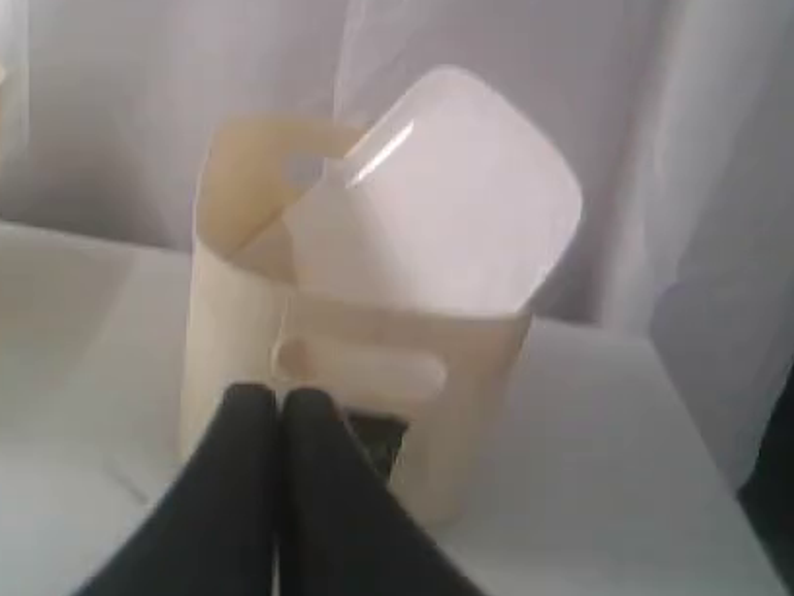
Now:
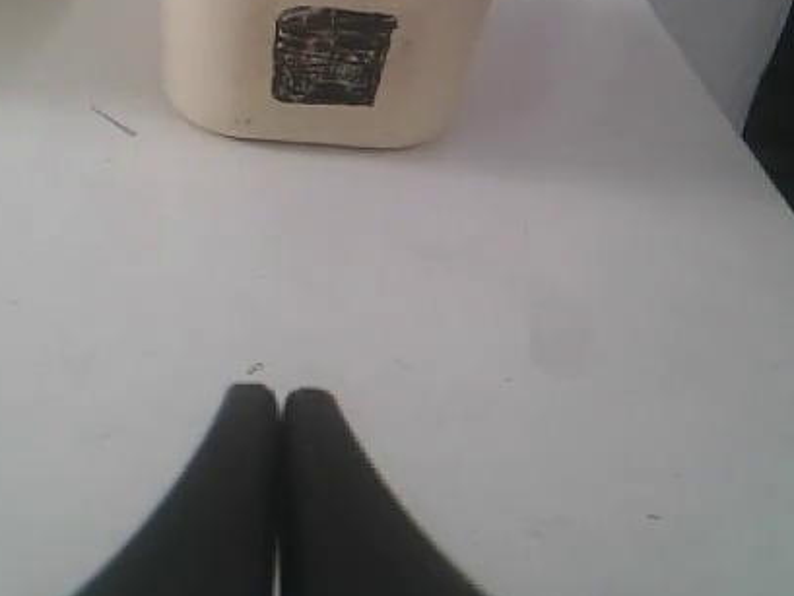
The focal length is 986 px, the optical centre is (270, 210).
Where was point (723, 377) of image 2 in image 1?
out of view
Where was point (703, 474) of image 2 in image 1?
out of view
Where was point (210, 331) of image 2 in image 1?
out of view
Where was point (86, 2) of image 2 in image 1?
[111, 331]
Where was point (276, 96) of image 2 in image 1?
hidden
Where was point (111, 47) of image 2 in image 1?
[130, 389]
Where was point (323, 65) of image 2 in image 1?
hidden
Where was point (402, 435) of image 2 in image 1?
out of view
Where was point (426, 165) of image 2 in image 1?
hidden
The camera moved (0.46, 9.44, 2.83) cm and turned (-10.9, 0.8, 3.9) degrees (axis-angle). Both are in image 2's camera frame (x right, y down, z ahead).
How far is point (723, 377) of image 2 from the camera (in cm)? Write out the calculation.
Same point in image 1: out of view, so can't triangulate
Depth by eye ≈ 39.2 cm
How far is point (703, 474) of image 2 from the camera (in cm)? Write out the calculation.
Same point in image 1: out of view, so can't triangulate
Depth by eye ≈ 35.0 cm
